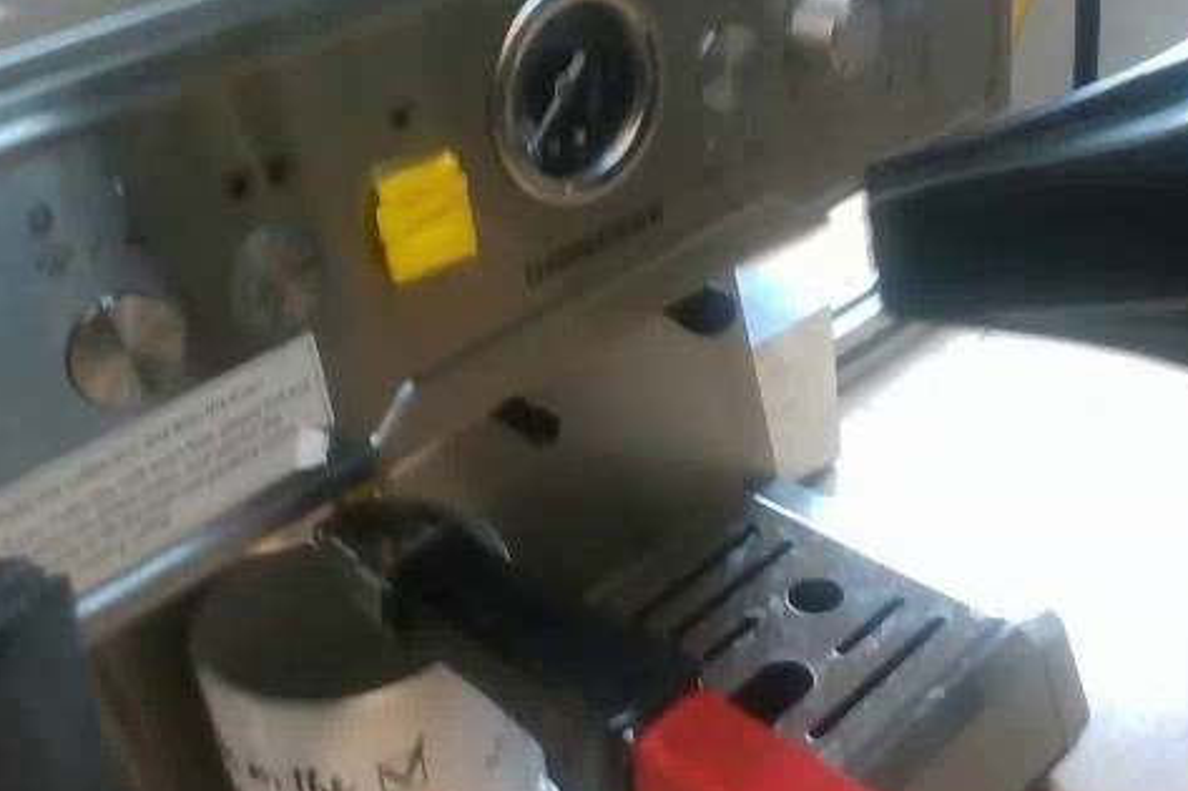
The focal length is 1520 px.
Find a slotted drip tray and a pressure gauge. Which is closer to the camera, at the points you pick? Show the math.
Slotted drip tray: at (948, 706), depth ~ 45.3 cm
Pressure gauge: at (578, 61), depth ~ 30.1 cm
Depths: 30.1 < 45.3
Closer: pressure gauge
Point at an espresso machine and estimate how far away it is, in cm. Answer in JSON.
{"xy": [257, 166], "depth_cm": 25.5}
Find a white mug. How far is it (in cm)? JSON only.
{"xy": [362, 752], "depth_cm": 35.1}
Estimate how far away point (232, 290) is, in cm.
25.8
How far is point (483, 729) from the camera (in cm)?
36.7
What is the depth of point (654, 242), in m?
0.332
